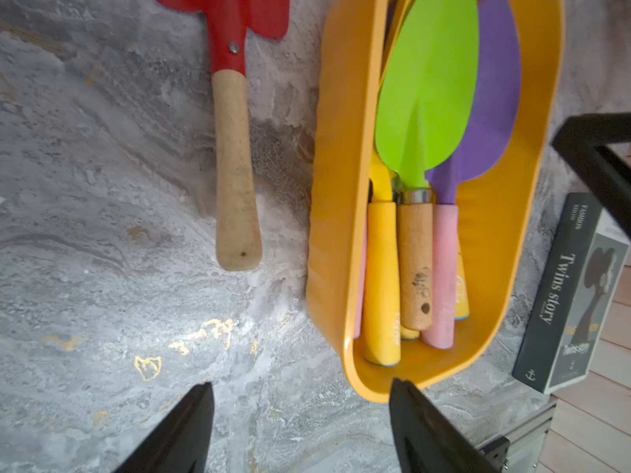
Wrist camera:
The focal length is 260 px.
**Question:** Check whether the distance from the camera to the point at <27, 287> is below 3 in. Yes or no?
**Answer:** no

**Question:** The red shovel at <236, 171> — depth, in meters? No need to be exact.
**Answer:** 0.12 m

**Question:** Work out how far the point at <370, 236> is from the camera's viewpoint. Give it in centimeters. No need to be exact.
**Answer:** 17 cm

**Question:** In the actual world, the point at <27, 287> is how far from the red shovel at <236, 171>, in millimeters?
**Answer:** 107 mm

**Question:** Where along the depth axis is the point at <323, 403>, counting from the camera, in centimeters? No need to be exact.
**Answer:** 22 cm

